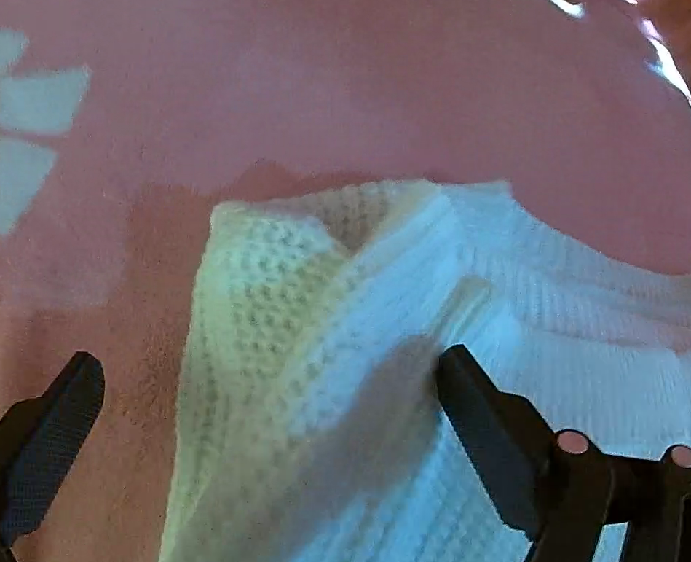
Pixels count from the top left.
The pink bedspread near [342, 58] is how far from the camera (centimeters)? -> Approx. 17.8 cm.
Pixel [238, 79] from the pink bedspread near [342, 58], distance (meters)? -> Approx. 0.049 m.
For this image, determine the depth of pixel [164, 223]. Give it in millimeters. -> Approx. 129 mm.
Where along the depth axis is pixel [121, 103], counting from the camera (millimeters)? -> Approx. 138 mm.
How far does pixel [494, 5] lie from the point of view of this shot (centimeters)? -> Approx. 23.7 cm.
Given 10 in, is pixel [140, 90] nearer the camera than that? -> Yes.
